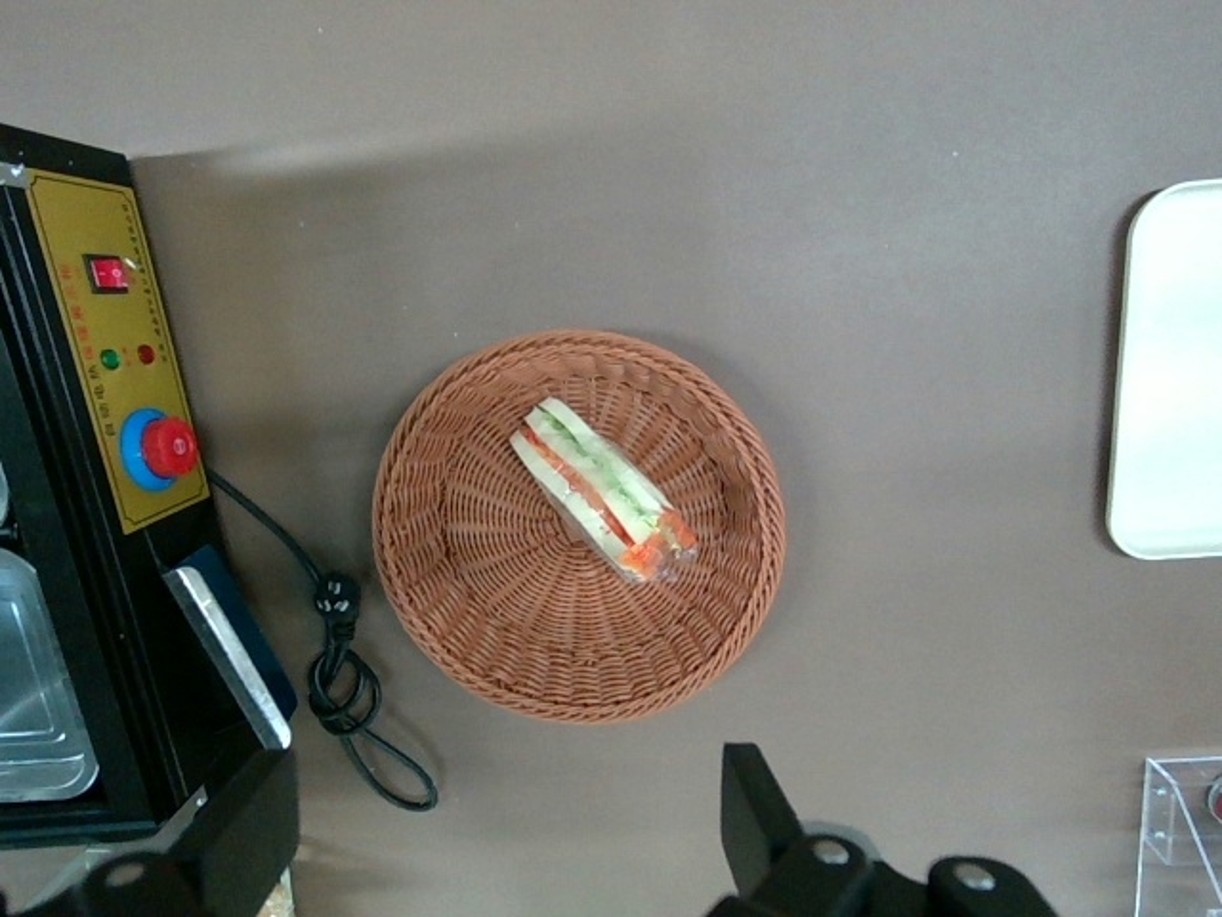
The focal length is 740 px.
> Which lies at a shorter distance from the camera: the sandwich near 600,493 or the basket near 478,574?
The sandwich.
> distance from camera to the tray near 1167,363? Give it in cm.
51.4 centimetres.
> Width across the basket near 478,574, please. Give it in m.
0.293 metres.
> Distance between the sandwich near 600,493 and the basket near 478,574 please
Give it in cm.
16.8 centimetres.
